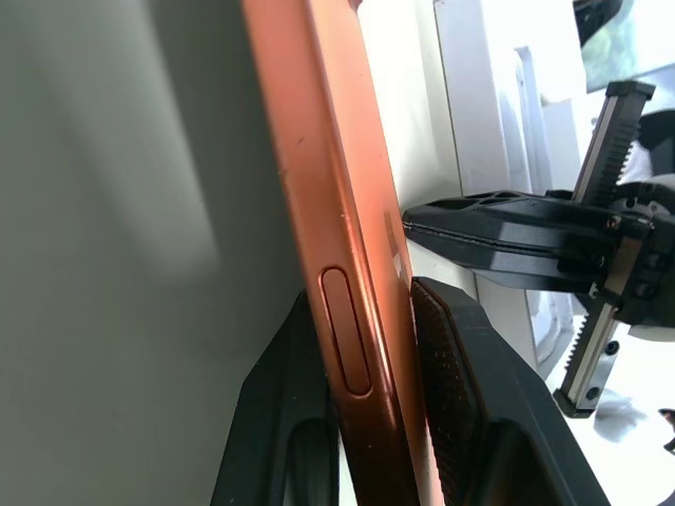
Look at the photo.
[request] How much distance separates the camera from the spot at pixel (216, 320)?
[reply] 81 millimeters from the camera.
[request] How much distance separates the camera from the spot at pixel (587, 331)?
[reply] 153 millimeters from the camera.
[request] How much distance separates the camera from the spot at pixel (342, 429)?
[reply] 62 millimeters from the camera.
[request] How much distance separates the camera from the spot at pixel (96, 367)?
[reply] 68 millimeters from the camera.
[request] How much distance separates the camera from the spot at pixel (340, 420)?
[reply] 61 millimeters from the camera.
